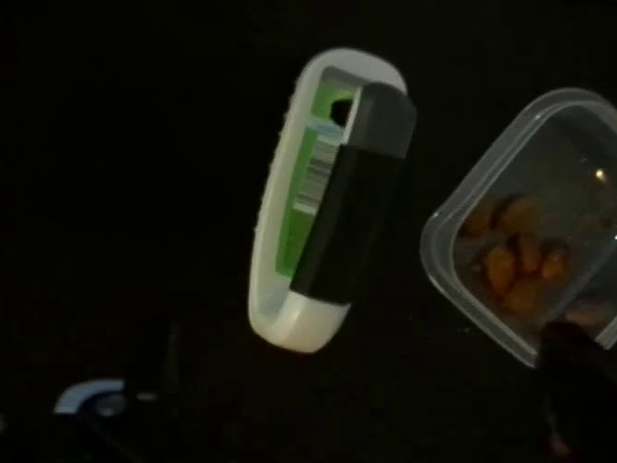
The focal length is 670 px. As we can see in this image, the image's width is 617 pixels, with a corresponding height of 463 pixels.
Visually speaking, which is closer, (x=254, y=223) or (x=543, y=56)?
(x=254, y=223)

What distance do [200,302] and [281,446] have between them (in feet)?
0.240

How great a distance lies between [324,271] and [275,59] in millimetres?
91

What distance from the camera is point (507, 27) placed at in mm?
276

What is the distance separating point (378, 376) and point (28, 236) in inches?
6.02

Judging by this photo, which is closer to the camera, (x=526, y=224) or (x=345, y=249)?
(x=345, y=249)

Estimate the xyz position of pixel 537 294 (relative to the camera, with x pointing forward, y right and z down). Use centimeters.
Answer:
(29.3, 9.4, 2.7)

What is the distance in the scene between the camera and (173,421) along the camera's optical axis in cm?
10.5

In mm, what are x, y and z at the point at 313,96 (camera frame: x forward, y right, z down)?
(229, 1, -45)

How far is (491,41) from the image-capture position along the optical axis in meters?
0.275

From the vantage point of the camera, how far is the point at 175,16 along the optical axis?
0.785 ft

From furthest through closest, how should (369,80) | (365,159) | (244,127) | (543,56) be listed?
(543,56) → (244,127) → (369,80) → (365,159)

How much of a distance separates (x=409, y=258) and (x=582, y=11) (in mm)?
117

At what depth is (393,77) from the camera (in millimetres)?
236

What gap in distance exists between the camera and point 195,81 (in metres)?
0.245

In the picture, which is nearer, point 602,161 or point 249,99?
point 249,99

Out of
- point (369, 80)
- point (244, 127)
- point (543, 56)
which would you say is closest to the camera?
point (369, 80)

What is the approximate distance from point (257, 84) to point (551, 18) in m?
0.119

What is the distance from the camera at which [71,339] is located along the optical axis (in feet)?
0.812

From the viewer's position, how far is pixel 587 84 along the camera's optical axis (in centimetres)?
28.9

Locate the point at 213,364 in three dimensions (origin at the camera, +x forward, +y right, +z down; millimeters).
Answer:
(265, -38, 54)

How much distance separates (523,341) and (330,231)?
114 mm

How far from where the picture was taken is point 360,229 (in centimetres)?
20.3
